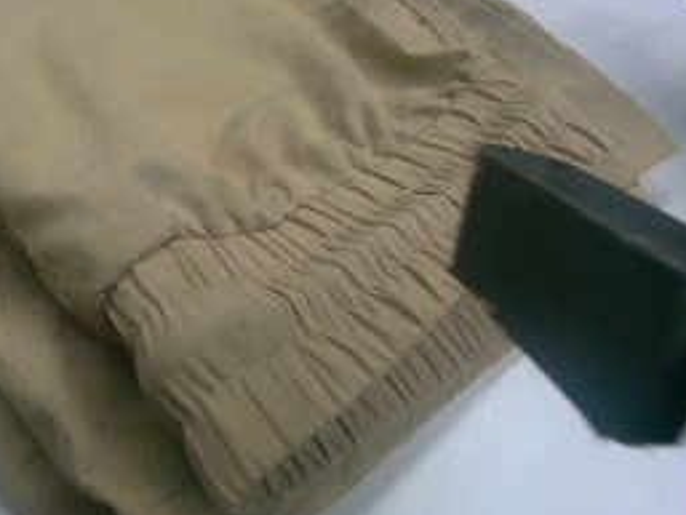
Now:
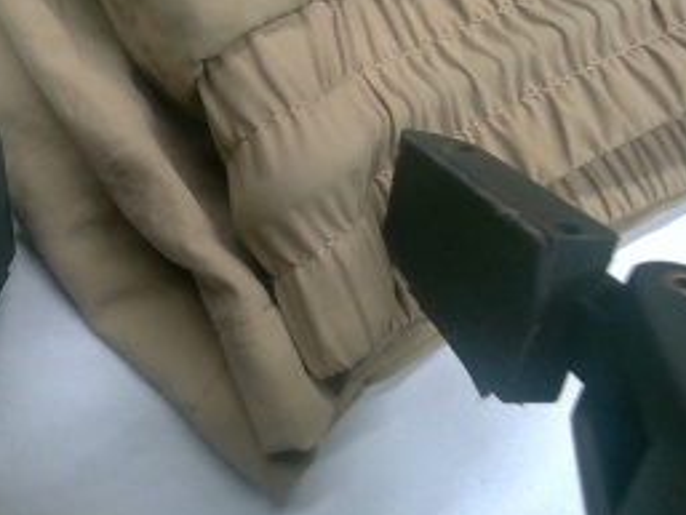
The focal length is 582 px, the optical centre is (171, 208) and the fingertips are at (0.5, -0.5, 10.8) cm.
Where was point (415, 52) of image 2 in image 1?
[294, 262]
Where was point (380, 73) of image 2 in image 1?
[271, 277]
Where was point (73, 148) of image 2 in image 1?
[7, 403]
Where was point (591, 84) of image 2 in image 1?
[433, 254]
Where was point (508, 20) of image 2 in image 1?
[354, 229]
